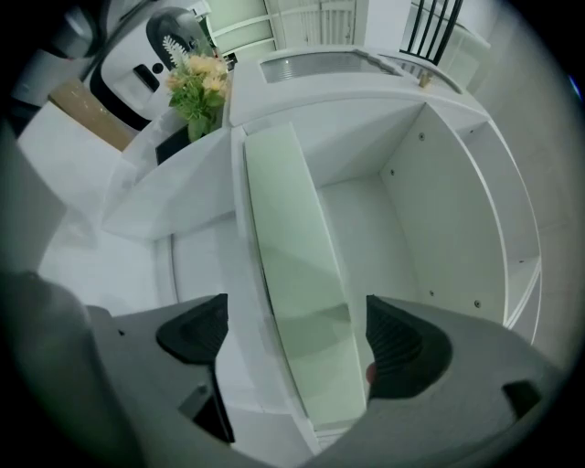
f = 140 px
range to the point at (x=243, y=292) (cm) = 34.8
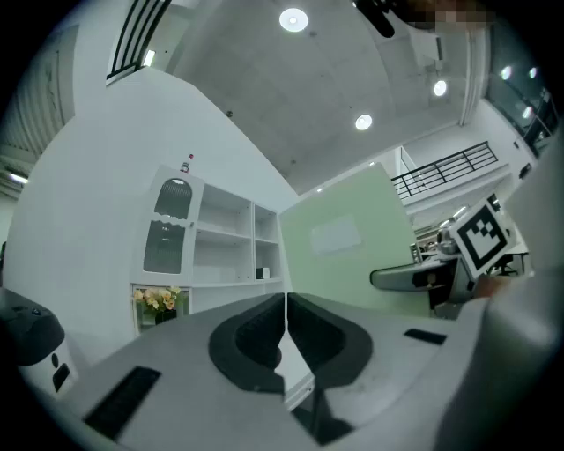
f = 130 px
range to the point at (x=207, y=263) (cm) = 86.8
